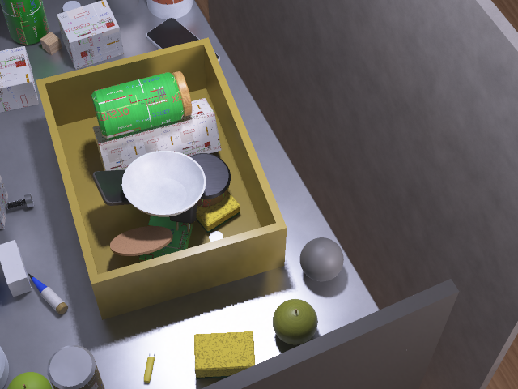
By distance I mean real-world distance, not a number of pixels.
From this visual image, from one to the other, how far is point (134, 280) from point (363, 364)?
0.365 m

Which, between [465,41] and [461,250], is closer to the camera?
[465,41]

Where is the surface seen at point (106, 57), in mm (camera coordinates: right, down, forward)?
(-282, -254, 1734)

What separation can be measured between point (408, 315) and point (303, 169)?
1.296 m

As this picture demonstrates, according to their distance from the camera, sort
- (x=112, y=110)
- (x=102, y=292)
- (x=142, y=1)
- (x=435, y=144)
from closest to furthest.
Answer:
1. (x=102, y=292)
2. (x=112, y=110)
3. (x=435, y=144)
4. (x=142, y=1)

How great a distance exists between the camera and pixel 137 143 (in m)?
1.539

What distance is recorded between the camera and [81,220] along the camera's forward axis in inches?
55.58

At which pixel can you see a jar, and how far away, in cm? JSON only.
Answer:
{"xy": [142, 104], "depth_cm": 148.9}

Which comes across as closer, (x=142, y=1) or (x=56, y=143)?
(x=56, y=143)

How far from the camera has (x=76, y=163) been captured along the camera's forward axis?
1610 mm

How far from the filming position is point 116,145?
1.529m

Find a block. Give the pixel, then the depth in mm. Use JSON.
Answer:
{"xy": [14, 268], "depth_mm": 1452}

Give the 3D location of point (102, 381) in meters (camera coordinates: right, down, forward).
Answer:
(-0.234, 0.279, 1.401)

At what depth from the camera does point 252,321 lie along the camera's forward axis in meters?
1.456

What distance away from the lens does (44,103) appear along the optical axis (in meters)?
1.532

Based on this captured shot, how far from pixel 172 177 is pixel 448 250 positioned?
1.914ft

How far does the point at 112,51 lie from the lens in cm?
173.0

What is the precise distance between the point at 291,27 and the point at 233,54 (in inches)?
21.76

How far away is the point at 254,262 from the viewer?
146.5 centimetres
